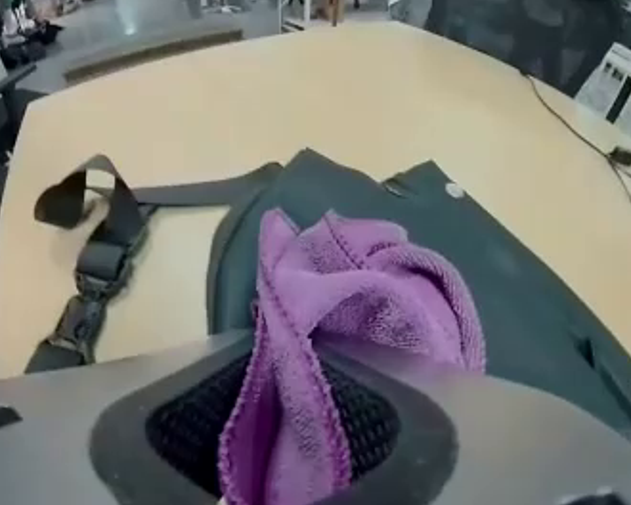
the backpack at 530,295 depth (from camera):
8.0in
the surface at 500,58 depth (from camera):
24.0in
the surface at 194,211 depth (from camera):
9.3in
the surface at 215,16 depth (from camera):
95.7in
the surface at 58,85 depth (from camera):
61.0in
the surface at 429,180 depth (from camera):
10.5in
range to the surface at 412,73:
18.0in
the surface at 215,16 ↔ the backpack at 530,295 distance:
145.6in
